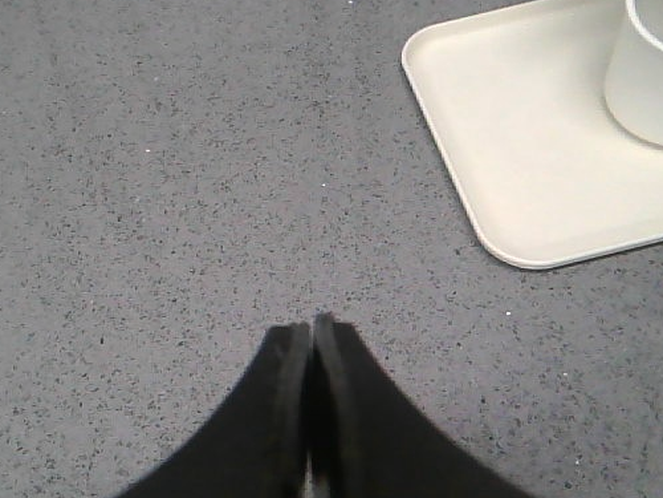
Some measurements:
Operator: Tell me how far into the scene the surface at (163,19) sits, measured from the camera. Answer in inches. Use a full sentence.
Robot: The surface at (163,19) sits 21.6 inches from the camera.
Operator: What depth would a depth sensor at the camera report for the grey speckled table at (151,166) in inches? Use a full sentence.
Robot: From the viewpoint of this photo, the grey speckled table at (151,166) is 18.2 inches away.
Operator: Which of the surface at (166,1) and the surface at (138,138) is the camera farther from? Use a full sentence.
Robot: Between the surface at (166,1) and the surface at (138,138), the more distant from the lens is the surface at (166,1).
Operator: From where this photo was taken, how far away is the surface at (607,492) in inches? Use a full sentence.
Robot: The surface at (607,492) sits 12.9 inches from the camera.
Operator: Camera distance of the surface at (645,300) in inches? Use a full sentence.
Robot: In camera coordinates, the surface at (645,300) has a depth of 14.9 inches.
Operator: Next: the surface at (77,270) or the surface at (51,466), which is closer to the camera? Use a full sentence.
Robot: Comparing the surface at (77,270) and the surface at (51,466), the smaller distance from the camera belongs to the surface at (51,466).
